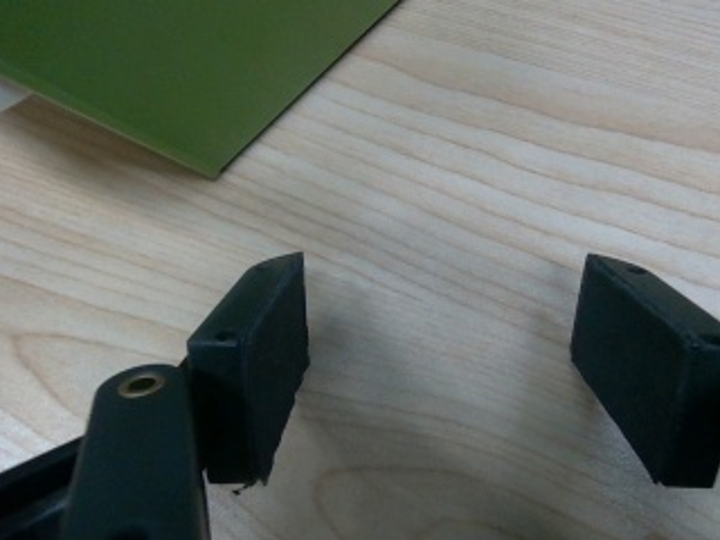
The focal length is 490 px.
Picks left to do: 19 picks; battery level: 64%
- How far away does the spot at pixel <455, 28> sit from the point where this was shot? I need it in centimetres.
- Roughly 15.4 cm from the viewpoint.
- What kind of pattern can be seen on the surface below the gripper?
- The surface has a light wood-grain pattern with wavy lines.
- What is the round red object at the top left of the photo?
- It's green and flat with straight edges, not round and red.
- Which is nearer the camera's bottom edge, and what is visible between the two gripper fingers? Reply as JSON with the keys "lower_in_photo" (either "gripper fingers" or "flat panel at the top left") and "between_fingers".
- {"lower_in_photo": "gripper fingers", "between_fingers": "bare tabletop"}
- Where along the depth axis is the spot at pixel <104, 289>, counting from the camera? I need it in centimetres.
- Close to 11.8 cm.
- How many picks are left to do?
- There are 19 picks left to do.
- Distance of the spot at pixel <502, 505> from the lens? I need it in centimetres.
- I'd estimate 9.0 cm.
